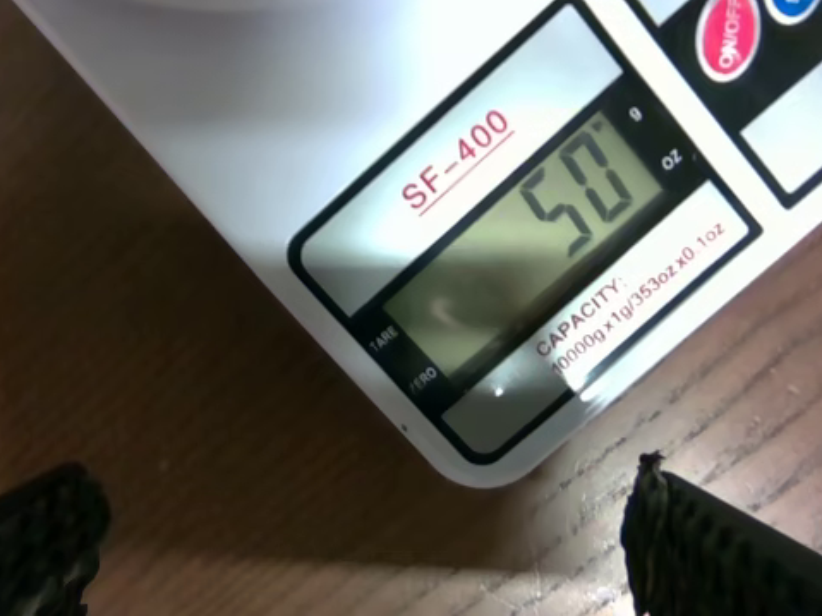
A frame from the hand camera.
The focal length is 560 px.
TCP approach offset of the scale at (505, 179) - 2.8 centimeters
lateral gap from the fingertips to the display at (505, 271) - right by 2.5 centimeters
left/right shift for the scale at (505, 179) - right by 2.5 centimeters
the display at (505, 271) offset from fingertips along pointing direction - 2.3 centimeters
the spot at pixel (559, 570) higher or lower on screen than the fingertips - lower
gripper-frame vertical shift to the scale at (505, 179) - up by 4.9 centimeters
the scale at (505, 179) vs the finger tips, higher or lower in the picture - higher
